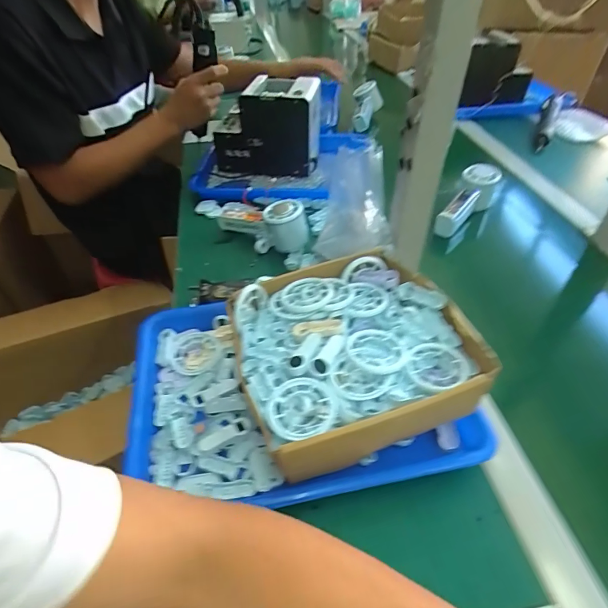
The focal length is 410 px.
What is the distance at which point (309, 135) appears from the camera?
0.731 meters

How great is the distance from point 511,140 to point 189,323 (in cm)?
82.7

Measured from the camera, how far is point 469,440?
1.248 feet

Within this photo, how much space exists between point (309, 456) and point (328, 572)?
0.113 m

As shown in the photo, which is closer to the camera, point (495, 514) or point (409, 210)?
point (495, 514)

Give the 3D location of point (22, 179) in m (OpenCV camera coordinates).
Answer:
(-0.768, -0.339, 1.111)

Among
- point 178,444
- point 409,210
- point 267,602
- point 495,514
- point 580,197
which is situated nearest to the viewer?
point 267,602

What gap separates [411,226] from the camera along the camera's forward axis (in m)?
0.530

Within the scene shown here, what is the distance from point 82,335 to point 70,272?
30.17 inches

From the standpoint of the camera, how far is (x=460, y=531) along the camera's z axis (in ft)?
1.142

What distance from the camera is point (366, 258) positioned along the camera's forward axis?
1.518 ft

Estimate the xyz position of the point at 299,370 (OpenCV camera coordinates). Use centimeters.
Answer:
(-0.4, 6.1, 37.4)

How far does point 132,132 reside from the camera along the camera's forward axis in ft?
2.380

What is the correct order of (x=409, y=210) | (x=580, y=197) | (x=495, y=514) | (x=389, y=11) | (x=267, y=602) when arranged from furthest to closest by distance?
(x=389, y=11) → (x=580, y=197) → (x=409, y=210) → (x=495, y=514) → (x=267, y=602)

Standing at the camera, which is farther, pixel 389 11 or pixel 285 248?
pixel 389 11

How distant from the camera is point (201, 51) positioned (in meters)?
0.738

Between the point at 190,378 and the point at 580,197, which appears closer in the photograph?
the point at 190,378

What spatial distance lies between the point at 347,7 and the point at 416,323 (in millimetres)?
1713

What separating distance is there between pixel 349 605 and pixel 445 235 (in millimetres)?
549

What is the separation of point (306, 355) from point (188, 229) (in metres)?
0.459

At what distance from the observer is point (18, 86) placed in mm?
639

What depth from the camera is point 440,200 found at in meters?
0.712

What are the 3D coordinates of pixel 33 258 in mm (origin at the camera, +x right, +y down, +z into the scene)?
(-981, -165, 1477)
